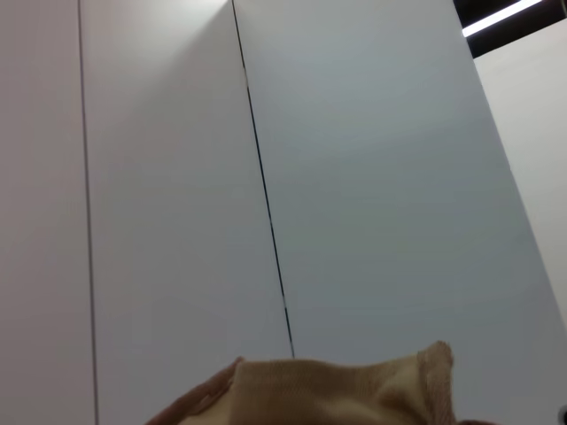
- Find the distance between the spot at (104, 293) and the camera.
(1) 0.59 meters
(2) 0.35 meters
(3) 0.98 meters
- 1
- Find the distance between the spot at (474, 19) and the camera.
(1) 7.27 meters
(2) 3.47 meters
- 2
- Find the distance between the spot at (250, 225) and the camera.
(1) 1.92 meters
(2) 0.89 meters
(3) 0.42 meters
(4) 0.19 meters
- 2
